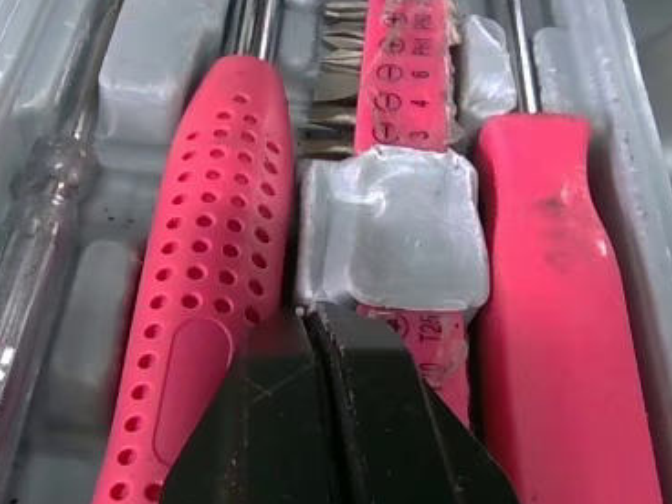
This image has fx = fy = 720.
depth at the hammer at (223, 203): 10.6 centimetres
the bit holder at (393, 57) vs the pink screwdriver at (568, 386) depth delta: 3.4 centimetres
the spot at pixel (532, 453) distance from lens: 9.5 centimetres
